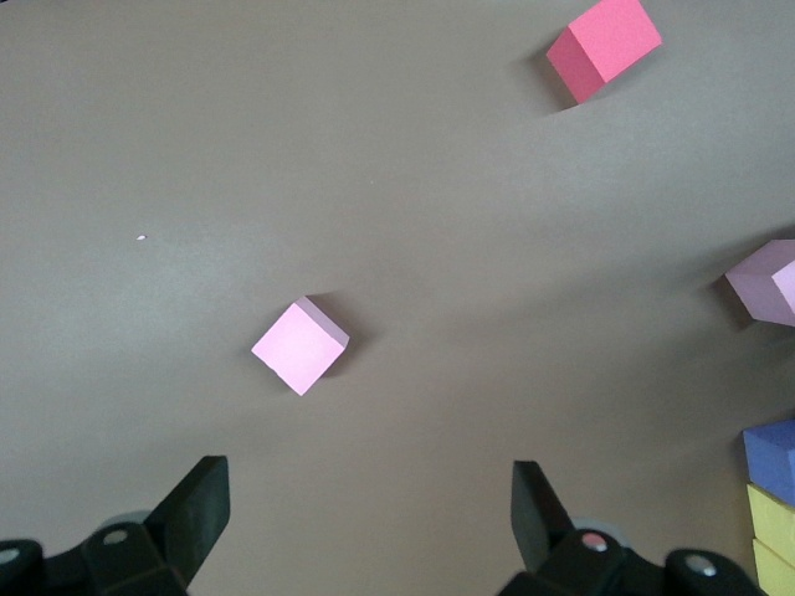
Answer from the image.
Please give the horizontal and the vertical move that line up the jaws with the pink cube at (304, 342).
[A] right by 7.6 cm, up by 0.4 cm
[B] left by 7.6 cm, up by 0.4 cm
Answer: B
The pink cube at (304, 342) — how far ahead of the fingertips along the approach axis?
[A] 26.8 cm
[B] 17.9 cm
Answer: A
